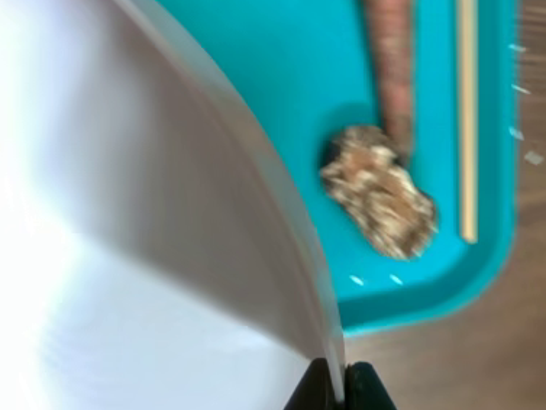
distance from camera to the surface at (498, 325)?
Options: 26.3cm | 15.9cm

26.3cm

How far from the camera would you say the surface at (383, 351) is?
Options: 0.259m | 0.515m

0.259m

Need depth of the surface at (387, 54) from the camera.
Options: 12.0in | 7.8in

7.8in

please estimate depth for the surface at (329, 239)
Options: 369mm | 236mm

236mm

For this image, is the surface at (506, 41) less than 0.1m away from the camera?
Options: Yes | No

No

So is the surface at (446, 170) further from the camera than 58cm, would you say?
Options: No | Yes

No

